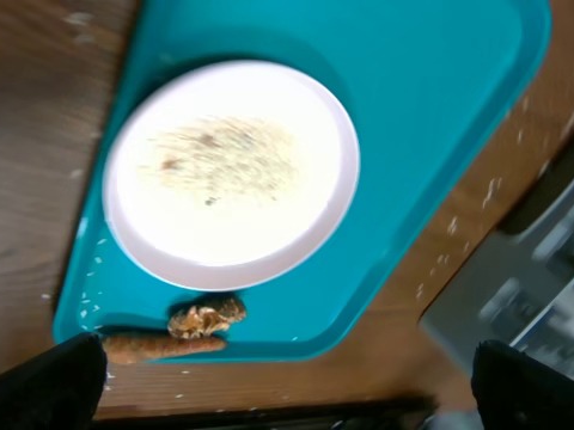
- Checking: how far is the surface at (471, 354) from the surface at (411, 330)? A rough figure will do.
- Looks like 4 inches.
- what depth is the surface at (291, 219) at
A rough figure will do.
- About 13 inches from the camera.
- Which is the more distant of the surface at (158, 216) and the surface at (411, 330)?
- Farther: the surface at (411, 330)
